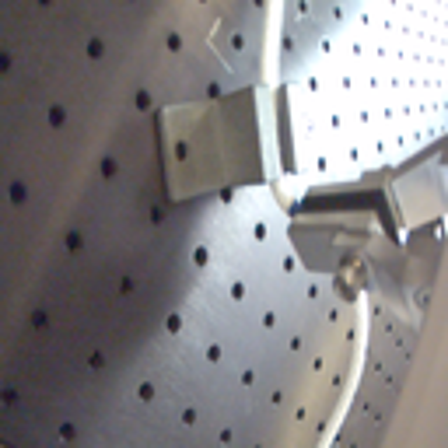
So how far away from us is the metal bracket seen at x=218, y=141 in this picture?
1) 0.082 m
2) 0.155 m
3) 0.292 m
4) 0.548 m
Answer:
2)
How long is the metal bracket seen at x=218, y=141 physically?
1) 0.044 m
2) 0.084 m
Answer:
1)
